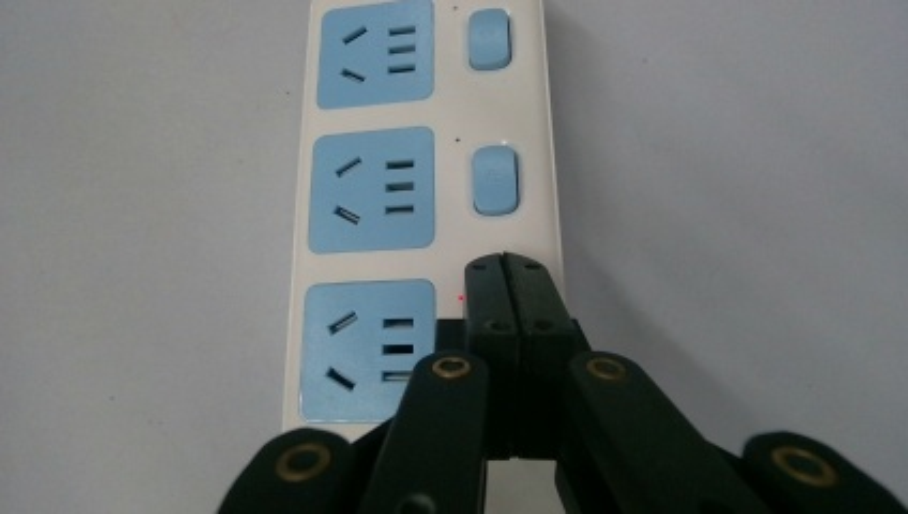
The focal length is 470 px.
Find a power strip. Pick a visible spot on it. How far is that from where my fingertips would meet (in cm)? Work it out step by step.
Where the fingertips would meet: pixel (490, 284), depth ~ 11.2 cm
Power strip: pixel (427, 193), depth ~ 12.1 cm
Ahead = object depth - fingertip depth = 12.1 - 11.2 = 0.9 cm
Right of the fingertips ~ -1.6 cm
Down from the fingertips ~ -2.3 cm
Straight-line distance = sqrt(ahead**2 + right**2 + down**2) = sqrt(0.9**2 + (-1.6)**2 + (-2.3)**2) = 2.9 cm
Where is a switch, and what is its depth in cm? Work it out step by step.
Position in the image: (489, 22)
Edges: (470, 39), (508, 39)
Apparent span = 508 - 470 = 38 px
Real span ~ 1.1 cm
Distance from the camera = focal length * real span / apparent span = 470 * 1.1 / 38 = 13.6 cm
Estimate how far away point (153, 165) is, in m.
0.172
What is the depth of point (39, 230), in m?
0.174
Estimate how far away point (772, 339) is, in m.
0.128
